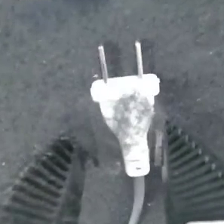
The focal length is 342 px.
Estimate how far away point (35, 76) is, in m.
0.13
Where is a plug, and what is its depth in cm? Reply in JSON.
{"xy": [126, 111], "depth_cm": 12.3}
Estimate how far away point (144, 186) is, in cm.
14.9
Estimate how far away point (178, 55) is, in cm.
12.5
